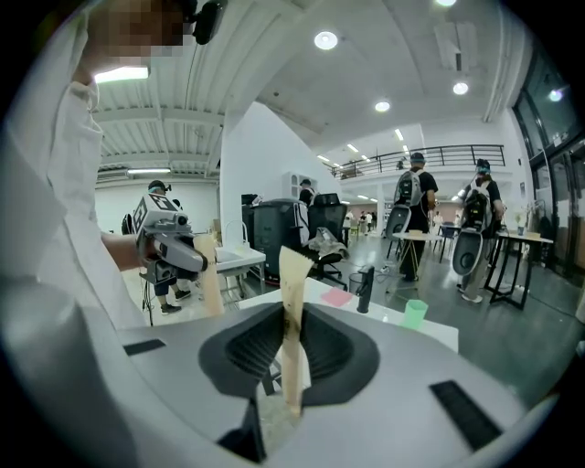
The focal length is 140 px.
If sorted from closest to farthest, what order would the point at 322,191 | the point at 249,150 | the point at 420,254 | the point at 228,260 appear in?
the point at 228,260
the point at 420,254
the point at 249,150
the point at 322,191

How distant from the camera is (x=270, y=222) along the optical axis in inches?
63.33

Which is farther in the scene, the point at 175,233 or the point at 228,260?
the point at 228,260

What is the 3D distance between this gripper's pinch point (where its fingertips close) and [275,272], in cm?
157.4

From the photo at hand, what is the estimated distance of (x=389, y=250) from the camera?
2506mm

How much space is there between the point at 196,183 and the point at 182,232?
5041 millimetres

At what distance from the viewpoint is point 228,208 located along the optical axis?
1.62m

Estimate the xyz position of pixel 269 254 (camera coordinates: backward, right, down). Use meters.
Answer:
(-1.645, -0.306, 0.242)

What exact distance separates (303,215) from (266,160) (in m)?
1.73

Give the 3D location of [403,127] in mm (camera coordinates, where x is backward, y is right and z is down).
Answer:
(-4215, 4845, -4767)

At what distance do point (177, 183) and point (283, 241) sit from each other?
14.423 ft

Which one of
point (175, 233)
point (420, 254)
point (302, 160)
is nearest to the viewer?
point (175, 233)

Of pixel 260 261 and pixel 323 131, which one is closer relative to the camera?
pixel 260 261

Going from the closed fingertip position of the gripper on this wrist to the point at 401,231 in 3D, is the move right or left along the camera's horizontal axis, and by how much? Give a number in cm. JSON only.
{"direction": "right", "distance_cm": 125.1}

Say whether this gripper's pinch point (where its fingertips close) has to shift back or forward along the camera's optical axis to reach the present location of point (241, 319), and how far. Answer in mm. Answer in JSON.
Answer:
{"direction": "back", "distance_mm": 28}

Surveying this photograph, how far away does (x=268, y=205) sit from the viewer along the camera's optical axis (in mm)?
1602

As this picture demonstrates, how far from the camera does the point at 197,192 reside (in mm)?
3933

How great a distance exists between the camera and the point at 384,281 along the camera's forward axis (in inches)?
62.87

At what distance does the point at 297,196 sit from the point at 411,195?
7.748ft

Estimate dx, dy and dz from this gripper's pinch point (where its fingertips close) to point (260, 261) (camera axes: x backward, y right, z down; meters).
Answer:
(-1.084, -0.298, 0.189)

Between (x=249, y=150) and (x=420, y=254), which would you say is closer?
(x=420, y=254)

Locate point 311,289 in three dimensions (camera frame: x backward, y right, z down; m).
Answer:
(-0.648, 0.083, 0.269)

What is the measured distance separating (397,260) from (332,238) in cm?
173.0

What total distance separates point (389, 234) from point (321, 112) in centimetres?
636.3

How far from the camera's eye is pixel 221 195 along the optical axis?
5.238ft

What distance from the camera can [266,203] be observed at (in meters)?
1.62

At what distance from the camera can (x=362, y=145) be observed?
6.29m
